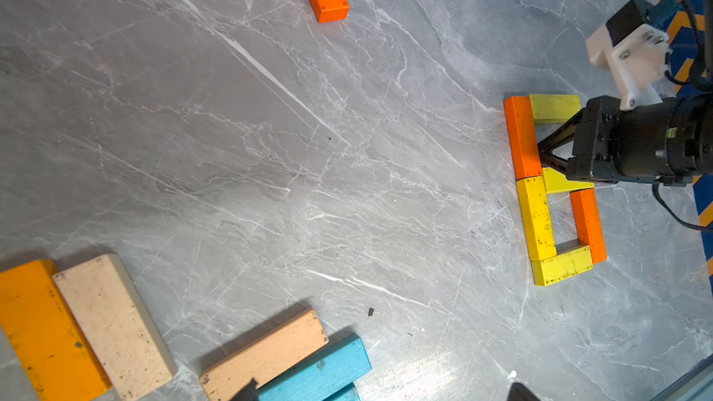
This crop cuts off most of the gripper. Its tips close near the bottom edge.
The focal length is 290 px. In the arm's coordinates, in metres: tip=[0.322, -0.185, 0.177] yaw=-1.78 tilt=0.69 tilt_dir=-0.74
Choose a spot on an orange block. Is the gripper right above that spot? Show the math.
Orange block: pixel (517, 105)
Spot straight below the gripper: (315, 324)
Offset right in the picture ≈ 0.224 m
Offset up in the picture ≈ 0.219 m
Picture right, in the arm's axes = (cos(yaw), sin(yaw)) = (cos(-1.78), sin(-1.78)) = (-0.208, -0.978)
Picture up, in the arm's axes = (-sin(yaw), cos(yaw)) = (0.978, -0.208)
Move = offset right × picture right + offset up × picture up = 0.224 × (-0.208, -0.978) + 0.219 × (0.978, -0.208) = (0.168, -0.265) m
New position = tip + move = (0.322, -0.185) + (0.168, -0.265) = (0.490, -0.450) m
Distance to move = √(0.168² + (-0.265)²) = 0.314 m
Lined up (within 0.02 m)? 0.314 ≥ 0.02, so no
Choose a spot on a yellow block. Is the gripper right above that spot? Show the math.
Yellow block: pixel (534, 206)
Spot straight below the gripper: (315, 324)
Offset right in the picture ≈ 0.246 m
Offset up in the picture ≈ 0.111 m
Picture right, in the arm's axes = (cos(yaw), sin(yaw)) = (cos(-1.78), sin(-1.78)) = (-0.208, -0.978)
Picture up, in the arm's axes = (-sin(yaw), cos(yaw)) = (0.978, -0.208)
Move = offset right × picture right + offset up × picture up = 0.246 × (-0.208, -0.978) + 0.111 × (0.978, -0.208) = (0.057, -0.264) m
New position = tip + move = (0.322, -0.185) + (0.057, -0.264) = (0.379, -0.449) m
Distance to move = √(0.057² + (-0.264)²) = 0.270 m
Lined up (within 0.02 m)? 0.270 ≥ 0.02, so no
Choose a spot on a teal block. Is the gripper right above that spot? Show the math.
Teal block: pixel (328, 371)
Spot straight below the gripper: (315, 324)
Offset right in the picture ≈ 0.011 m
Offset up in the picture ≈ -0.036 m
Picture right, in the arm's axes = (cos(yaw), sin(yaw)) = (cos(-1.78), sin(-1.78)) = (-0.208, -0.978)
Picture up, in the arm's axes = (-sin(yaw), cos(yaw)) = (0.978, -0.208)
Move = offset right × picture right + offset up × picture up = 0.011 × (-0.208, -0.978) + (-0.036) × (0.978, -0.208) = (-0.037, -0.003) m
New position = tip + move = (0.322, -0.185) + (-0.037, -0.003) = (0.285, -0.188) m
Distance to move = √((-0.037)² + (-0.003)²) = 0.037 m
Lined up (within 0.02 m)? 0.037 ≥ 0.02, so no
